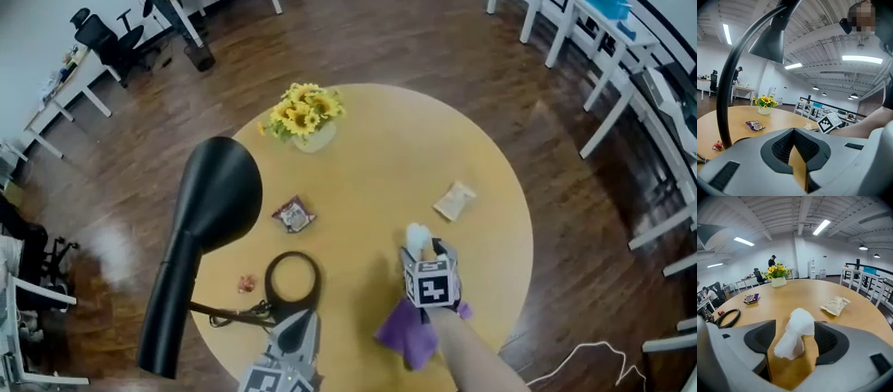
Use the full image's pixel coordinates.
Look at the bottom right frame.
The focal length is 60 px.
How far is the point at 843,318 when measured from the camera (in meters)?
0.144

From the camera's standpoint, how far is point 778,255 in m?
2.938

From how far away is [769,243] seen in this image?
2546 mm

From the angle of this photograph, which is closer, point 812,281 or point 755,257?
point 812,281

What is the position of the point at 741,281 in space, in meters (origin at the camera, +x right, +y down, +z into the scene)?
(-2.772, -0.635, 2.305)

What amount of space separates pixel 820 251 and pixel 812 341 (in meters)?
4.195

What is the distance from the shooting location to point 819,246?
2762 mm

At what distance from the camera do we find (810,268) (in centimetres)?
302.6

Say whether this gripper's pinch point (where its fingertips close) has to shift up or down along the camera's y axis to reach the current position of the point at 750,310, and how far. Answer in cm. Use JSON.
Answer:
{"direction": "down", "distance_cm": 2.7}

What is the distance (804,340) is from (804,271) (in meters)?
3.550

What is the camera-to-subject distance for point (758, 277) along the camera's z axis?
2.889 m

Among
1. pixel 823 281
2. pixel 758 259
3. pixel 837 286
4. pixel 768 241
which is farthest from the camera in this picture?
pixel 758 259

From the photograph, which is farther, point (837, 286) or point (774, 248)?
point (774, 248)

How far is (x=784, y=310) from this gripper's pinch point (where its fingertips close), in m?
0.116

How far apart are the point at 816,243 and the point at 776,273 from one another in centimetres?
394.9

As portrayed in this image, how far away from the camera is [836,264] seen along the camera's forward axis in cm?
323.7

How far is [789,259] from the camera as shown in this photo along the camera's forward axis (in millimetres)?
3103

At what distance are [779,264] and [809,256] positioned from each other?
3483 mm

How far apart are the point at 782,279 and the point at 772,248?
3.605 meters

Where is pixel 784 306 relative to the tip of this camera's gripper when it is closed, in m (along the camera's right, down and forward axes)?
(-0.036, 0.002, 0.130)

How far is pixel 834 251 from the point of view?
2.845m

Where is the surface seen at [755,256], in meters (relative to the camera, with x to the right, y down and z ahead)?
(-2.468, -2.351, 2.797)

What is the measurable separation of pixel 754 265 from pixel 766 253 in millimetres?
1112

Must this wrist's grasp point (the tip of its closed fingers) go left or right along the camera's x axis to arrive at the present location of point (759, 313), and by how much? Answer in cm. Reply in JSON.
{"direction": "left", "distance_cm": 13.7}

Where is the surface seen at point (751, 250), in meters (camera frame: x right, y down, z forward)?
(-2.749, -2.751, 2.566)

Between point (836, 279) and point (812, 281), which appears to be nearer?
point (812, 281)

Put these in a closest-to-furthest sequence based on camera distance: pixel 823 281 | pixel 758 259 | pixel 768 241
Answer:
pixel 823 281 → pixel 768 241 → pixel 758 259
